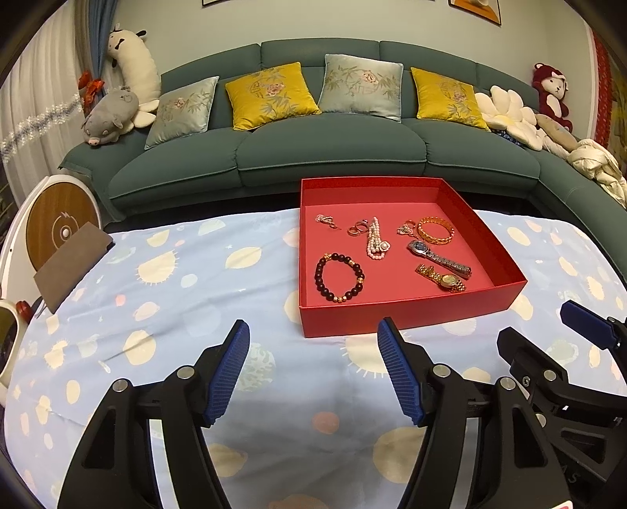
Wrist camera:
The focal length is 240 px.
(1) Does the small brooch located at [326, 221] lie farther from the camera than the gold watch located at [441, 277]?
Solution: yep
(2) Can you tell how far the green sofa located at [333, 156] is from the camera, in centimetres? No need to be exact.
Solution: 77 cm
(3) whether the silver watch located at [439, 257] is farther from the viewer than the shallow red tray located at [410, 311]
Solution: yep
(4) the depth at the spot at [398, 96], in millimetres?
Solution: 952 mm
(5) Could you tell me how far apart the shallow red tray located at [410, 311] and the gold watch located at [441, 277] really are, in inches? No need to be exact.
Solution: 3 in
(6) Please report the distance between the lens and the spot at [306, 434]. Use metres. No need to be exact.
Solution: 0.15 m
